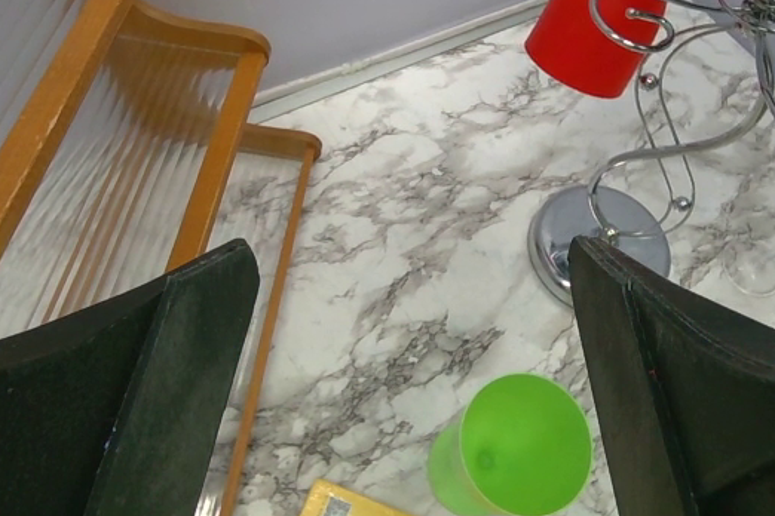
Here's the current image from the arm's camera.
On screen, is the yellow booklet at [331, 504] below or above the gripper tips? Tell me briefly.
In the image, the yellow booklet at [331, 504] is below the gripper tips.
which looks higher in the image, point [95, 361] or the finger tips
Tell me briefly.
In the image, the finger tips appear higher than point [95, 361].
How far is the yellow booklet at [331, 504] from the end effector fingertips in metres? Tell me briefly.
The straight-line distance between the gripper tips and the yellow booklet at [331, 504] is 0.39 m.
